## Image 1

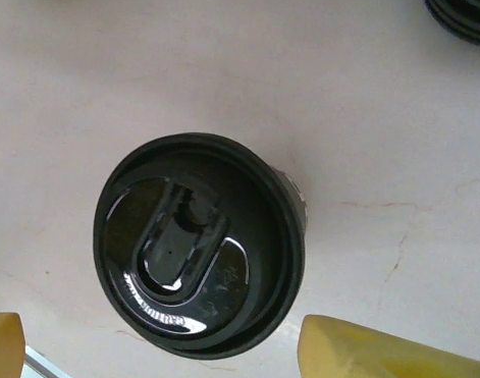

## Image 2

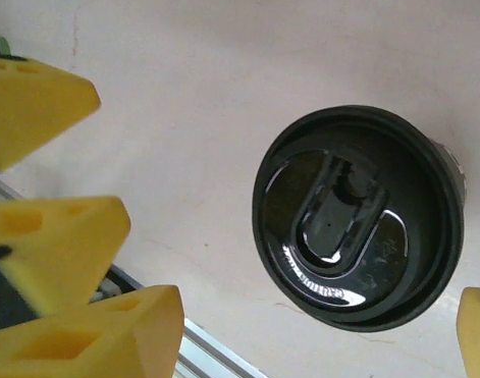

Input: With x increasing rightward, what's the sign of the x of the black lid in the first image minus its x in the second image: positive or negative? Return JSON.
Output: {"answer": "negative"}
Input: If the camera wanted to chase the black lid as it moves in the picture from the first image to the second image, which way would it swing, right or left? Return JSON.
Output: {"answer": "right"}
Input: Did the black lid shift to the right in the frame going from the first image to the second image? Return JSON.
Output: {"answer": "yes"}
